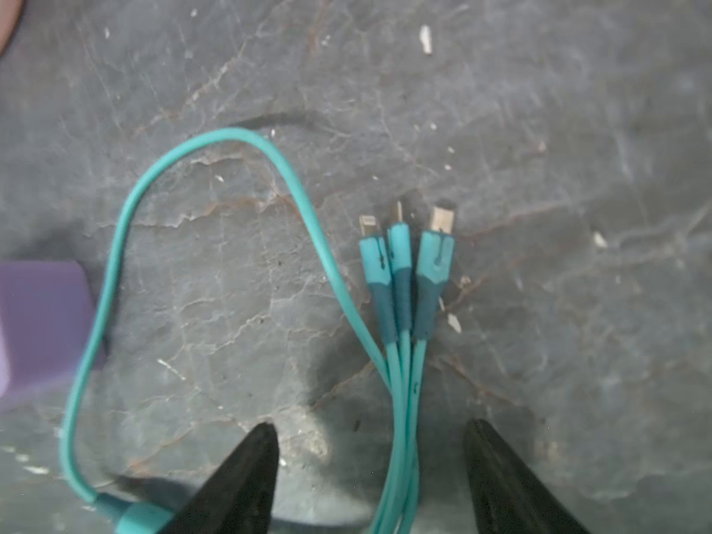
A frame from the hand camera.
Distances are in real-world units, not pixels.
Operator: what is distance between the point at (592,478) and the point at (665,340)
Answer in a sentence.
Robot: That's roughly 4 centimetres.
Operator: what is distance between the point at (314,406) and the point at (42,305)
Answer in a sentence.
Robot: That's roughly 12 centimetres.
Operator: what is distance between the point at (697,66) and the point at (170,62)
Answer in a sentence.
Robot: That's roughly 18 centimetres.
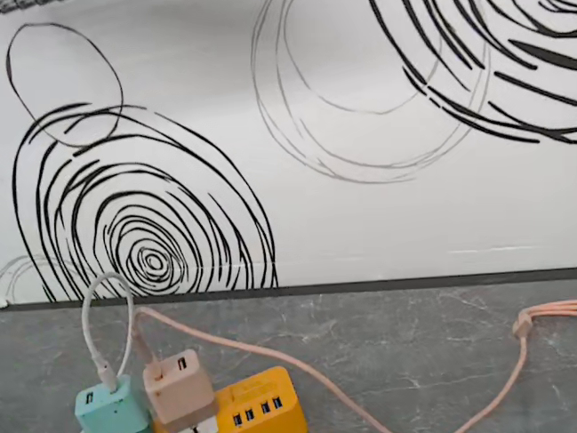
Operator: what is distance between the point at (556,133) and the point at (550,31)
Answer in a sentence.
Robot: That's roughly 8 centimetres.
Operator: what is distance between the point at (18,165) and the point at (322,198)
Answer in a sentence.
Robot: That's roughly 34 centimetres.
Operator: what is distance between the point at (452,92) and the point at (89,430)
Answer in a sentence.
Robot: That's roughly 38 centimetres.
